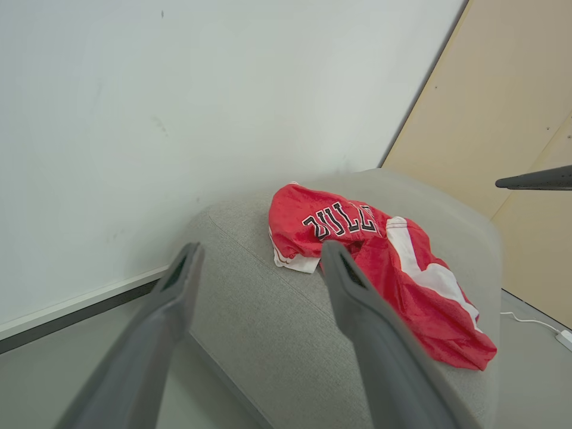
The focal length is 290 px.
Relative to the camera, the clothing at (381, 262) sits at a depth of 0.422 m.
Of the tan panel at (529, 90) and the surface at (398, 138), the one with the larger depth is the surface at (398, 138).
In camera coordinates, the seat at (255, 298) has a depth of 0.443 m.
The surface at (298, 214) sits 0.470 m from the camera.
